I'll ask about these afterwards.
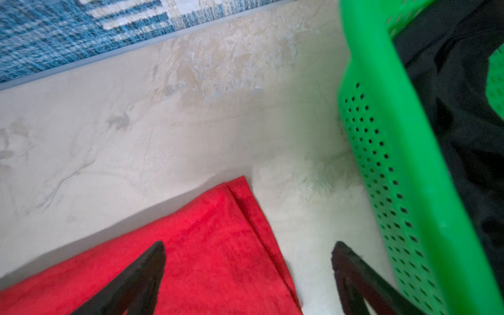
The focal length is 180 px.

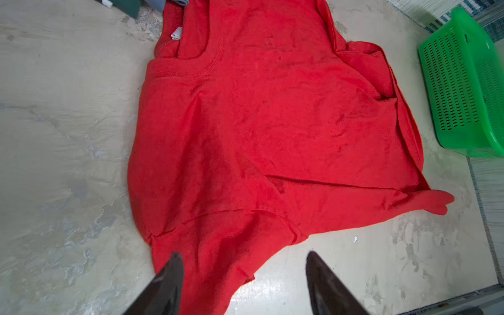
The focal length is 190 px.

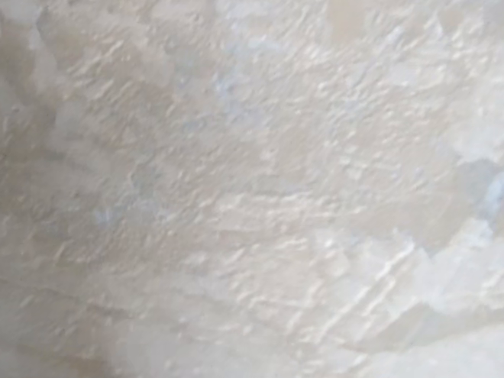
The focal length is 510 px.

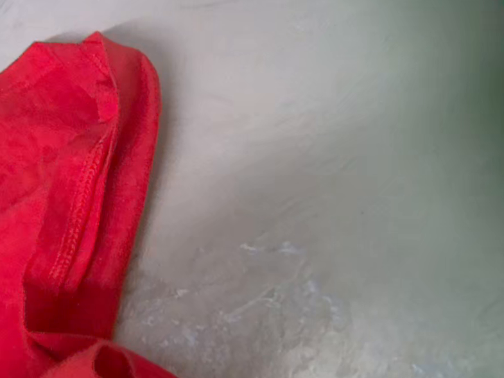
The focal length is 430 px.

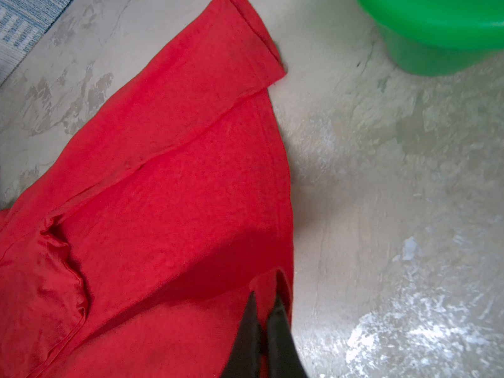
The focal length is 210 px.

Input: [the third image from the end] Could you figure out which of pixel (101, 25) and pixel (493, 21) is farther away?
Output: Pixel (493, 21).
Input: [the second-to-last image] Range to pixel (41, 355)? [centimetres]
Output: Approximately 18.8 centimetres.
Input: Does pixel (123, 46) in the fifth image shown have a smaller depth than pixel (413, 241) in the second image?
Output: Yes.
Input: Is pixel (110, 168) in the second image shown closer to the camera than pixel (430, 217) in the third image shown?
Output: No.
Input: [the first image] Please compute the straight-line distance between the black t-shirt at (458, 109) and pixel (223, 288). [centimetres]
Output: Approximately 20.0 centimetres.
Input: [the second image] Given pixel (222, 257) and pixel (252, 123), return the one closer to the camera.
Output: Pixel (222, 257).
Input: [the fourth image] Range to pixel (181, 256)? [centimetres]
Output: Approximately 21.2 centimetres.
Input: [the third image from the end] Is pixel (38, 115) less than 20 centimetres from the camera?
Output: Yes.
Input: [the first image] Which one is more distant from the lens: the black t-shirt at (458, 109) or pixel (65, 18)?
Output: Pixel (65, 18).
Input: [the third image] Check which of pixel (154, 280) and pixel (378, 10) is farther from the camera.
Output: Pixel (378, 10).
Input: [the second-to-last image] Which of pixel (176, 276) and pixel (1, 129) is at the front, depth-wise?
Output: Pixel (176, 276).
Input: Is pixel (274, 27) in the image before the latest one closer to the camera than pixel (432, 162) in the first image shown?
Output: No.
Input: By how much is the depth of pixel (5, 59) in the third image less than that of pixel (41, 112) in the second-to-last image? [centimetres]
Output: 14.9 centimetres.
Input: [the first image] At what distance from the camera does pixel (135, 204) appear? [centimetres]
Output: Approximately 16.4 centimetres.
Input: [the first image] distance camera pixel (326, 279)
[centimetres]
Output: Approximately 14.8 centimetres.
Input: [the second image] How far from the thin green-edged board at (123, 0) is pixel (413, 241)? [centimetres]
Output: Approximately 57.8 centimetres.
